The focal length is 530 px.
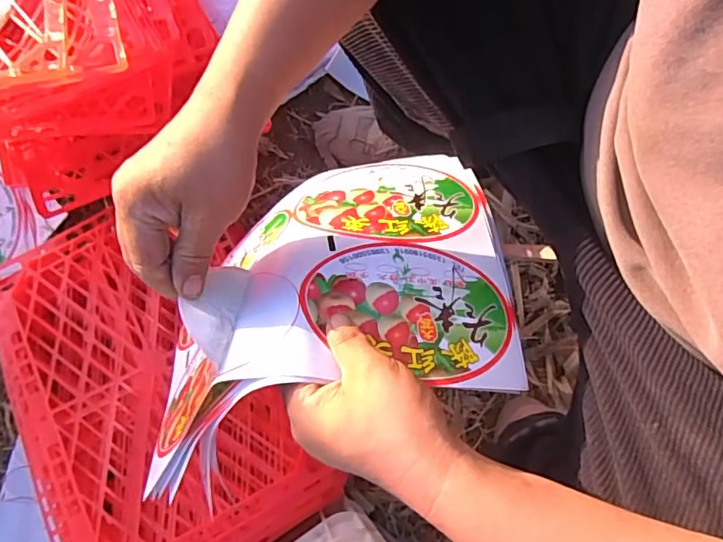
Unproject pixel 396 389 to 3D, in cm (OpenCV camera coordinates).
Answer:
(2.0, 6.8, 30.6)

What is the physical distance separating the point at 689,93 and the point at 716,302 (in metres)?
0.102

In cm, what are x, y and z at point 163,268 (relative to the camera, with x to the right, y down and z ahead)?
(-12.8, -0.2, 34.4)

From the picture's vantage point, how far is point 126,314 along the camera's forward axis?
63.8cm

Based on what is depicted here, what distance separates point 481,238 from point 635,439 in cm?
19.0

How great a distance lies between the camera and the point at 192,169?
1.049 ft

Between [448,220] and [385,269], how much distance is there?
0.285 feet

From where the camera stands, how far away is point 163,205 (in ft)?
1.069

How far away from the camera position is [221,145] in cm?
32.8

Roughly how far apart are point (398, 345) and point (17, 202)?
61.8 centimetres

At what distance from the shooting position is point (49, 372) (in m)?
0.610

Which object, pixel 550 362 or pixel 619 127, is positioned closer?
pixel 619 127

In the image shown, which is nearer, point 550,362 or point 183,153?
point 183,153

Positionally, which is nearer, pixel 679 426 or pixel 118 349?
pixel 679 426

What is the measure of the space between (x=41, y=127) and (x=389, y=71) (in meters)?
0.369

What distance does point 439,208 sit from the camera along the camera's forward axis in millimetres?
467

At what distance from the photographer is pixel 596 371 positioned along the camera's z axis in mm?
392

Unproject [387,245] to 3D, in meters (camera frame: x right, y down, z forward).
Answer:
(0.021, -0.020, 0.426)

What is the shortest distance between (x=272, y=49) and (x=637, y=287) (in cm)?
27.4

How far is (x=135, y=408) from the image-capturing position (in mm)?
614

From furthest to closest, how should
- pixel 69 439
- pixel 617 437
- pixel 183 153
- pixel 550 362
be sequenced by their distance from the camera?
pixel 550 362 > pixel 69 439 > pixel 617 437 > pixel 183 153

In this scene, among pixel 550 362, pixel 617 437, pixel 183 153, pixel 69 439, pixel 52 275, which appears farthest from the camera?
pixel 550 362

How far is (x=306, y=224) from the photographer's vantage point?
0.444 meters
